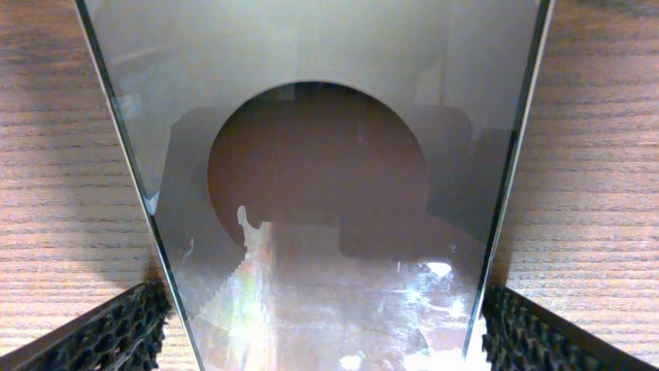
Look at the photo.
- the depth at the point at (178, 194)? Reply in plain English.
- 7.1 cm from the camera.
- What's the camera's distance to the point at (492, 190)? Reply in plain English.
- Roughly 6.9 cm from the viewpoint.
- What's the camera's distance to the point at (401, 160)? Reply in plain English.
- I'd estimate 6.6 cm.
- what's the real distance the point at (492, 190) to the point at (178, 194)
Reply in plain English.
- My estimate is 6.6 cm.
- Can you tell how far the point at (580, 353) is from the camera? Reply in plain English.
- Roughly 6.1 cm from the viewpoint.
